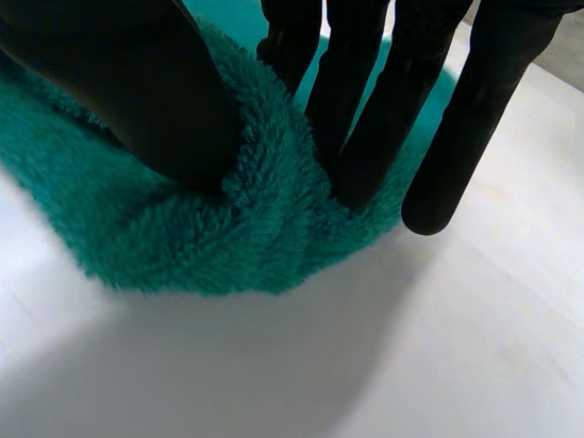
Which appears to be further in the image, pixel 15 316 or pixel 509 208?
pixel 509 208

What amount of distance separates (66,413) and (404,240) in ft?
0.431

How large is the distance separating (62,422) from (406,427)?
97 mm

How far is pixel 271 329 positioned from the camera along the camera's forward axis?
0.444 feet

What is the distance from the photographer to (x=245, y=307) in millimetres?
137

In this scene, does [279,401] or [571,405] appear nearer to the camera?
[279,401]

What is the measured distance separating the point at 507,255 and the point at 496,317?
4.5 centimetres

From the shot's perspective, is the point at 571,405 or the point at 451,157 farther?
the point at 571,405

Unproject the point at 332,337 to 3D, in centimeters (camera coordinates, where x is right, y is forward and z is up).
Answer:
(1.3, 13.9, -3.9)

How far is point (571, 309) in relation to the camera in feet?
0.609

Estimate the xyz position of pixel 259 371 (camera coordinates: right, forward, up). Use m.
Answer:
(-0.010, 0.127, -0.046)

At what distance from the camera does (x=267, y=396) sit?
124mm

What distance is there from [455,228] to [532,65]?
0.521 meters

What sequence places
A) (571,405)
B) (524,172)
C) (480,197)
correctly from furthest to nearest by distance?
(524,172)
(480,197)
(571,405)

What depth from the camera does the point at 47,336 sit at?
4.65 inches

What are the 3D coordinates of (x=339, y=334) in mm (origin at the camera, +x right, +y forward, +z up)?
(16, 140, -39)

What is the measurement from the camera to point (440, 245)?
18.3 centimetres

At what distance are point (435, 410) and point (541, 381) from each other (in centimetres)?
4.8

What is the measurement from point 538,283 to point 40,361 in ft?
0.653

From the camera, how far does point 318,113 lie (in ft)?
0.450

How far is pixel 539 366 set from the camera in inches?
6.08

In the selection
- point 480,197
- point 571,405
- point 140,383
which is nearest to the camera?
point 140,383

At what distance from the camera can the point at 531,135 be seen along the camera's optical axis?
1.106 feet
